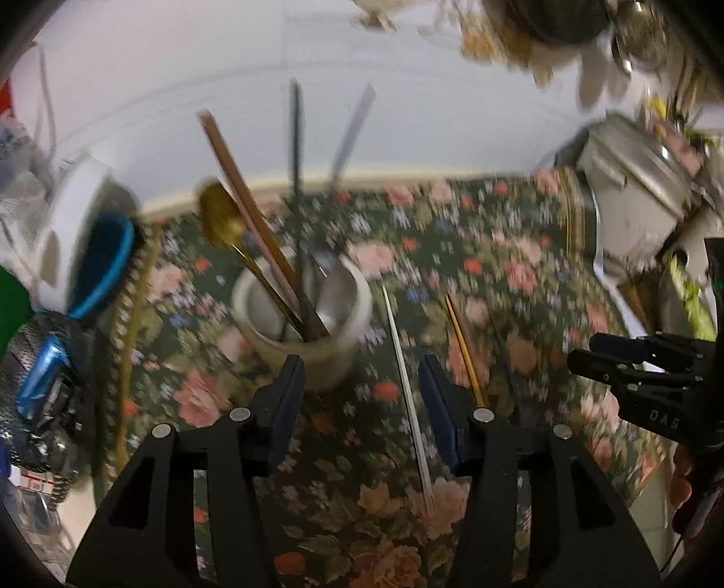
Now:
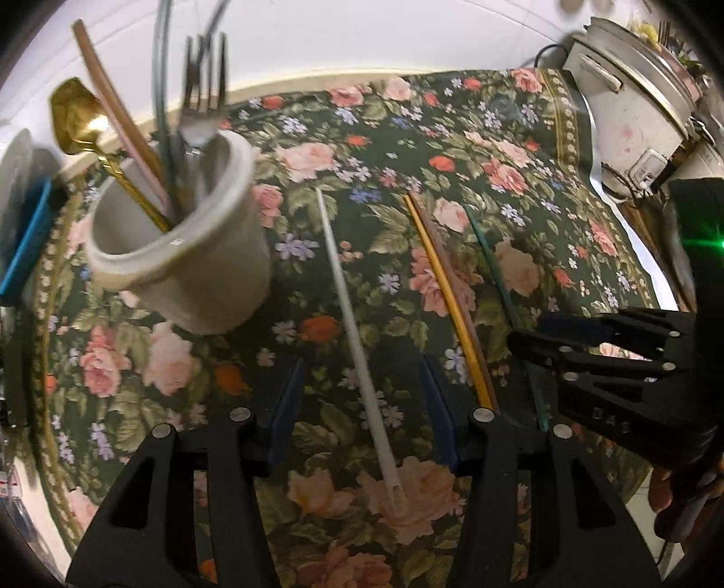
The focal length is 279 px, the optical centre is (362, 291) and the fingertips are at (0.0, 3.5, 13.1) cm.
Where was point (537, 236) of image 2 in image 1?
[539, 327]
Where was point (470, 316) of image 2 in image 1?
[485, 387]
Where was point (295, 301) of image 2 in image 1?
[370, 372]
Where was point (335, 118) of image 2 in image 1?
[393, 220]
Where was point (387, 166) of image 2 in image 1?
[433, 269]
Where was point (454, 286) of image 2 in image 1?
[475, 365]
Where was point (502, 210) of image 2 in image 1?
[515, 307]
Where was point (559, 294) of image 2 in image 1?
[550, 371]
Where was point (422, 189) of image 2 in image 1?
[458, 290]
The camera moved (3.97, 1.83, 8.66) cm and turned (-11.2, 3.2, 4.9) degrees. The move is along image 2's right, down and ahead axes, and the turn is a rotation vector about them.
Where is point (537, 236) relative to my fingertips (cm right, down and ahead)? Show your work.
Same point in image 1: (539, 327)
Lens distortion: too large to triangulate
Estimated depth ≈ 21.5 cm
Right of the camera ≈ 16.0 cm
Down from the camera ≈ -5.0 cm
From the fingertips = (right, down, depth) - fingertips = (16.0, -5.0, 21.5) - (0.0, 3.5, 13.1) = (16.0, -8.5, 8.4) cm
Between the fingers? no
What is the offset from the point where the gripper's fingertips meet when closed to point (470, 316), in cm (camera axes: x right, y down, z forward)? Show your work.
Same point in image 1: (485, 387)
Lens distortion: too large to triangulate
Estimated depth ≈ 18.3 cm
Right of the camera ≈ 7.5 cm
Down from the camera ≈ 1.7 cm
From the fingertips = (right, down, depth) - fingertips = (7.5, 1.7, 18.3) - (0.0, 3.5, 13.1) = (7.5, -1.8, 5.2) cm
Between the fingers? no
